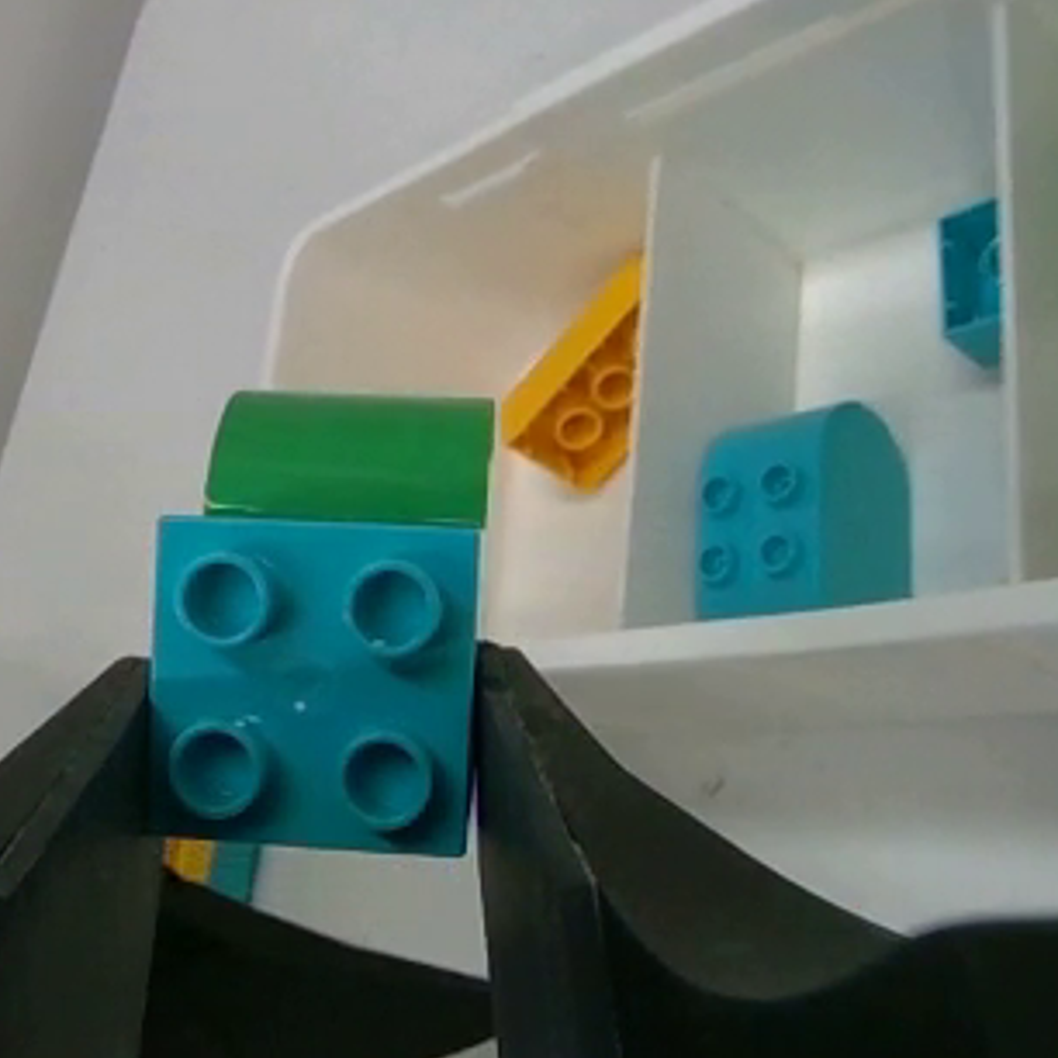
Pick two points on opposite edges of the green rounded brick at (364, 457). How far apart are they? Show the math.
Actual size: about 3.1 cm
Edges: (211, 450), (490, 463)
Size in the image = sqrt((490 - 211)^2 + (463 - 450)^2) = 279 px
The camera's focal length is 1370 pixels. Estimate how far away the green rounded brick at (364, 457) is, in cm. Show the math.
Depth = focal length * actual size / size in the image = 1370 * 3.1 / 279 = 15.2 cm
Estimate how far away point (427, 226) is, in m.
0.379
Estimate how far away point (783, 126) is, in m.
0.309
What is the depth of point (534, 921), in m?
0.089
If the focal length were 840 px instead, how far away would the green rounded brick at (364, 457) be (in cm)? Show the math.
Depth = focal length * actual size / size in the image = 840 * 3.1 / 279 = 9.3 cm
